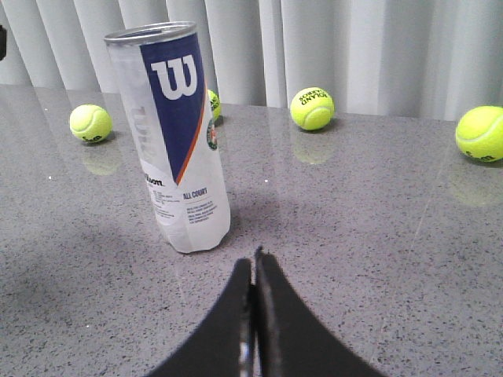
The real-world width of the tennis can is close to 0.070 m.
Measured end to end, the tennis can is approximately 0.209 m.
